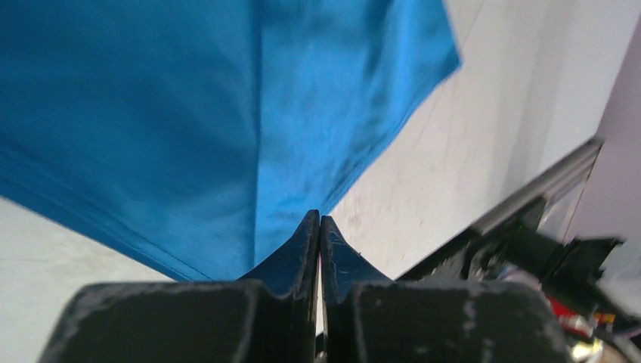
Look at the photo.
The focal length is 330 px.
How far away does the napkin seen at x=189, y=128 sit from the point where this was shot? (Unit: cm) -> roughly 15.1 centimeters
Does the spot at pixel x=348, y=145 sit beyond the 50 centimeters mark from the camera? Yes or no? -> no
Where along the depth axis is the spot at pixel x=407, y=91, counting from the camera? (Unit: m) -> roughly 0.229 meters
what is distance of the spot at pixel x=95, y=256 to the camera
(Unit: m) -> roughly 0.154 meters
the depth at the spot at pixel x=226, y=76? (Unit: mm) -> roughly 152 millimeters
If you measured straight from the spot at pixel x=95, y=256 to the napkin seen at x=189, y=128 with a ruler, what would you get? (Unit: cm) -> roughly 7.7 centimeters
